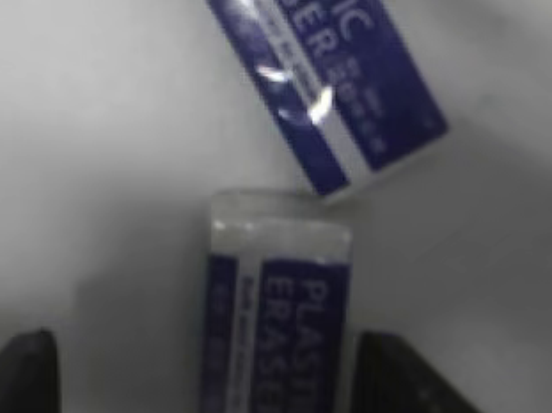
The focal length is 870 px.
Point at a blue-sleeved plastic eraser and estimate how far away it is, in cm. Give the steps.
Position in the image: (272, 381)
Edge pixels: (200, 362), (340, 373)
Size in pixels = sqrt((340 - 200)^2 + (373 - 362)^2) = 140 px
Physical size: about 2.0 cm
Depth = focal length * physical size / size in pixels = 870 * 2.0 / 140 = 12.4 cm
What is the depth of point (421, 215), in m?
0.129
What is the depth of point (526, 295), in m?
0.130
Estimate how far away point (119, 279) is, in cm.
13.4
